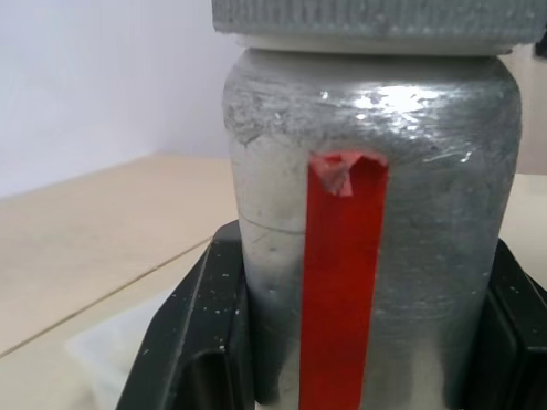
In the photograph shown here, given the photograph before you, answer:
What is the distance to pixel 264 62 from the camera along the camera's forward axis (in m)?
0.060

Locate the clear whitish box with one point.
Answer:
(116, 355)

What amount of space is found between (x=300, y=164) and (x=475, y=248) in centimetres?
2.7

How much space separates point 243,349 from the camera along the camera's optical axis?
0.066 metres

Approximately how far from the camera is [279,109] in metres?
0.057

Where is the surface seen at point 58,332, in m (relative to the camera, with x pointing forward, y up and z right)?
(0.313, -0.089, -0.150)

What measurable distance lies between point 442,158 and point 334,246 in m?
0.018

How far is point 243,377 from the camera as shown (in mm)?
66

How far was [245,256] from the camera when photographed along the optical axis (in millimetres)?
69

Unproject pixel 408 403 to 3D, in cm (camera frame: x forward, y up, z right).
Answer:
(6.7, -3.1, 2.1)

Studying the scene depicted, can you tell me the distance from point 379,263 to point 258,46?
3.3cm

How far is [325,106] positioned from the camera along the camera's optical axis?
5.5 centimetres

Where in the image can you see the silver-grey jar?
(370,202)

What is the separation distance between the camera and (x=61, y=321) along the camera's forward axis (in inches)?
12.92

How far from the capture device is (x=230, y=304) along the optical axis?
2.59 inches

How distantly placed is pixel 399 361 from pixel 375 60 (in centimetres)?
4.3

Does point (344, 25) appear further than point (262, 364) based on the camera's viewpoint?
No
